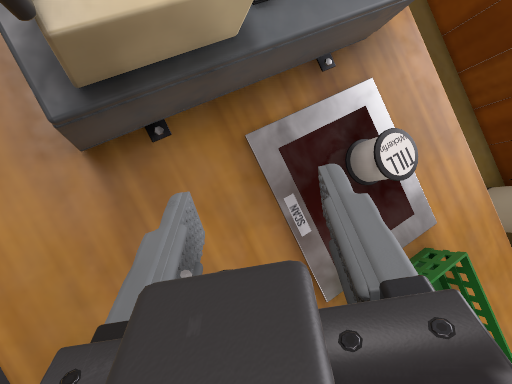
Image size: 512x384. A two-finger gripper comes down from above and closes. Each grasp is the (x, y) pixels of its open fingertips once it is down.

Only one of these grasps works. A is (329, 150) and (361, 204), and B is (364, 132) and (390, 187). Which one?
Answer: B

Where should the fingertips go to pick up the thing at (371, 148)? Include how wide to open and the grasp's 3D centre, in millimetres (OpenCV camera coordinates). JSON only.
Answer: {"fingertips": [[370, 126], [386, 191]], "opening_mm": 82, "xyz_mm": [148, -40, 378]}

